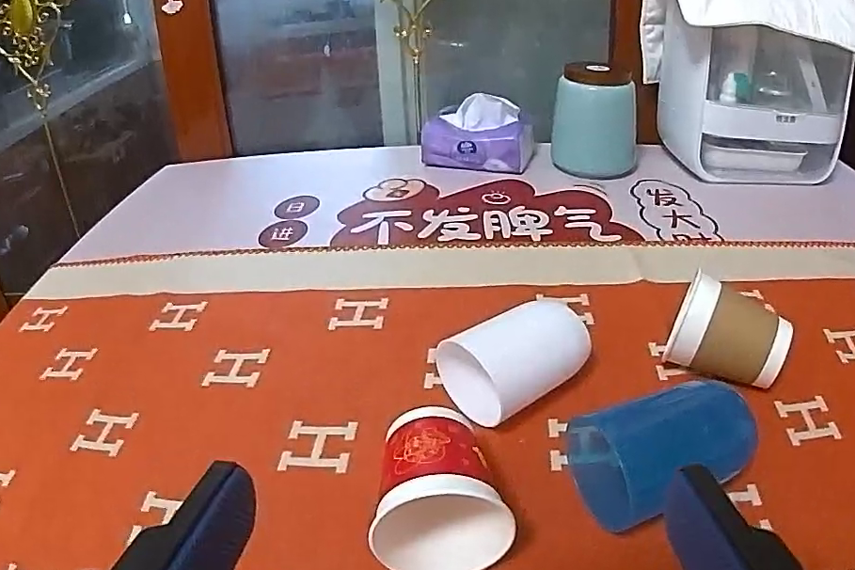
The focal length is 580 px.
Q1. If a cord tied at the lens exactly reached the brown-sleeved cup located at 729,331, would it be too short for the red paper cup located at 440,494?
A1. no

Q2. Were the teal canister exchanged with an item placed at the very middle of the picture, in which direction, right or left, would the item be carried?
A2. right

Q3. In a y-up frame laid over the photo, is the y component of the offset vector from the red paper cup located at 440,494 toward the brown-sleeved cup located at 729,331 positive or negative?
A3. positive

Q4. If x were measured leftward from the right edge, which of the teal canister and the image centre would have the higher x, the object or the centre?
A4. the centre

Q5. If a cover slid in from the right edge of the image, would the red paper cup located at 440,494 be hidden after or before the blue plastic cup located at 661,456?
A5. after

Q6. Pulling a string tight with the brown-sleeved cup located at 729,331 as the anchor and the white cup located at 513,362 as the far end, which way does it stretch in the image, left or right?
A6. left

